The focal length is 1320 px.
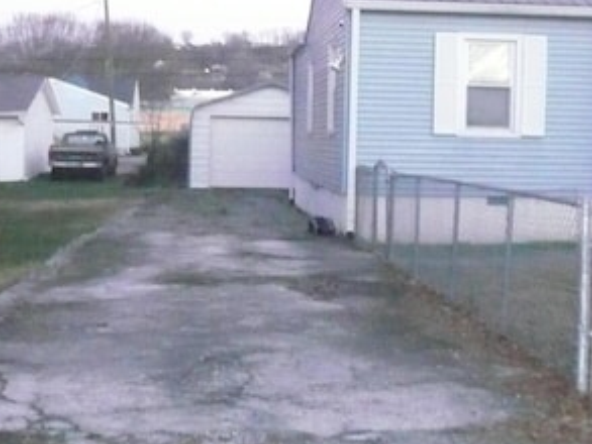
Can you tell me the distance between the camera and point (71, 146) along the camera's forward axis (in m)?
40.4

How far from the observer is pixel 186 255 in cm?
1691

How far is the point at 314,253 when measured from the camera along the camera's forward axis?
1715 cm

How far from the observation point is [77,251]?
57.0ft

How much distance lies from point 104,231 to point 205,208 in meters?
5.84

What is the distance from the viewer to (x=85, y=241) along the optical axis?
18.8 meters

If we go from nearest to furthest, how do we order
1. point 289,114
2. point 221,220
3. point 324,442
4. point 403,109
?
point 324,442, point 403,109, point 221,220, point 289,114

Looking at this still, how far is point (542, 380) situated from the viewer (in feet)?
28.1

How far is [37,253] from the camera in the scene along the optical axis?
17.0 meters

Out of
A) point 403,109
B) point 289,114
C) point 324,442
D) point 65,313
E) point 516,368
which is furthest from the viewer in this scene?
point 289,114

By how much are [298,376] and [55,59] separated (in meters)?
72.5

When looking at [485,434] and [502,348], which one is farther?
[502,348]

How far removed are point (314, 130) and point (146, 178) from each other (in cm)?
1474

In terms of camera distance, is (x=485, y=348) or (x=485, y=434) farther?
(x=485, y=348)

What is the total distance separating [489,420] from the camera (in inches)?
296

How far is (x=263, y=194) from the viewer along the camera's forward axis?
32.3 meters

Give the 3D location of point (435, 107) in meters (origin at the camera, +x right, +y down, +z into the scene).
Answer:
(1.92, -1.57, 18.10)

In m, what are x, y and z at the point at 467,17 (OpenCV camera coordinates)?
(2.36, -2.82, 18.06)

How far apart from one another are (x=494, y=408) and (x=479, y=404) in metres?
0.13

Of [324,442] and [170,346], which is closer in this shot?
[324,442]

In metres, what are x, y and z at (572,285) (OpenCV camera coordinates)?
(2.59, 0.60, 12.34)

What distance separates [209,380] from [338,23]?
1160cm

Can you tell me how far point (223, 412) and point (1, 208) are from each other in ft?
66.1
